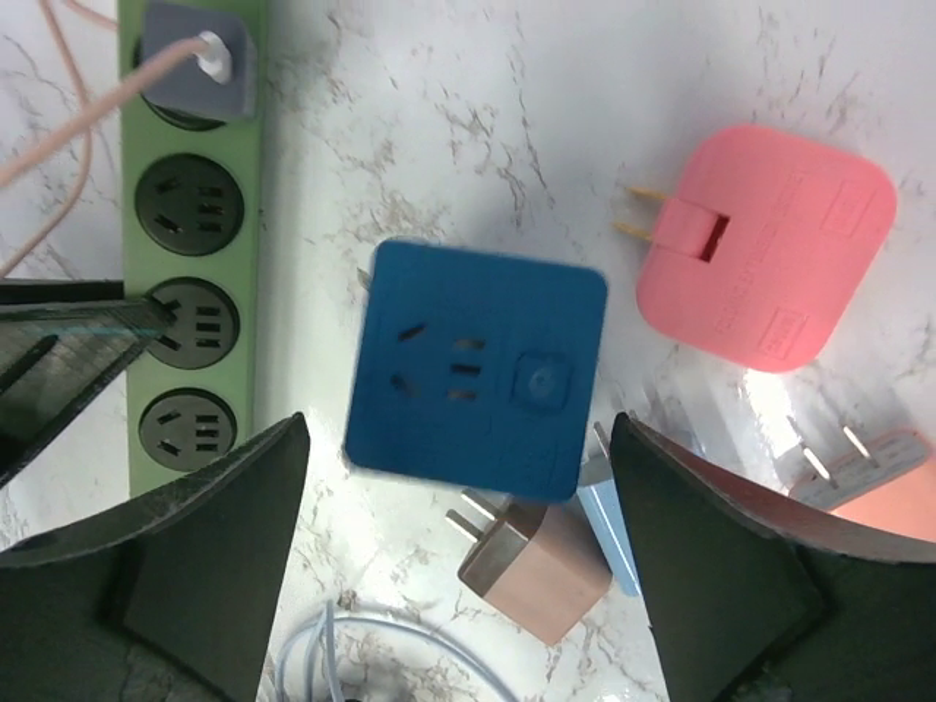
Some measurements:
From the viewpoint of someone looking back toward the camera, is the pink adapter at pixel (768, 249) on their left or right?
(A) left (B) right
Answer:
A
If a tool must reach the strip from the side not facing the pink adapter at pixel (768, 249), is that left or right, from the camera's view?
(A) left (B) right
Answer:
A
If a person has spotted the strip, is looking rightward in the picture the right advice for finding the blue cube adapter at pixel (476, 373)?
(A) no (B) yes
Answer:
B
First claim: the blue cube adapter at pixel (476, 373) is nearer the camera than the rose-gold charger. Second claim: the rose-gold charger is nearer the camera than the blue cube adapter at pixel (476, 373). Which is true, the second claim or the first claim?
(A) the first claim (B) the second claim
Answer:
A
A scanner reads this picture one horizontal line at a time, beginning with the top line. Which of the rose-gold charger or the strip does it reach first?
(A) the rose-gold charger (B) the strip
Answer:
B
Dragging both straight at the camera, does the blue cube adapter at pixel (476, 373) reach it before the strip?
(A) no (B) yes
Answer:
B
